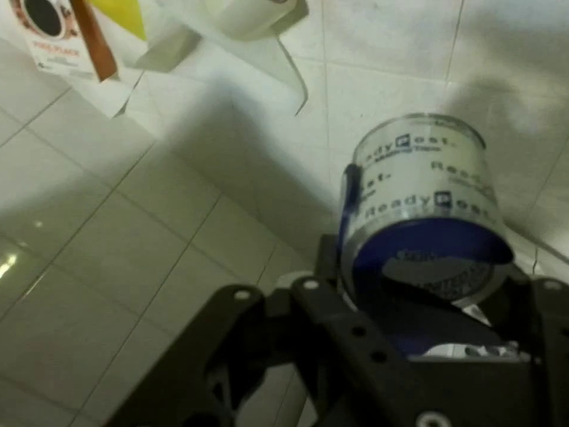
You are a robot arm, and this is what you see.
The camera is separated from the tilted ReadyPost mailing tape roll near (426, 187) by 14 cm.
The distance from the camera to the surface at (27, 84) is 51 cm.
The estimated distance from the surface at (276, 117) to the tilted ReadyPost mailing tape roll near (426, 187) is 35 cm.
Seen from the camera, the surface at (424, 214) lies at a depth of 13 cm.
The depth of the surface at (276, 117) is 47 cm.
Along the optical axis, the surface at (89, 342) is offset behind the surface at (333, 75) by 7 cm.
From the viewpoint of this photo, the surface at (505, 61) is 33 cm away.
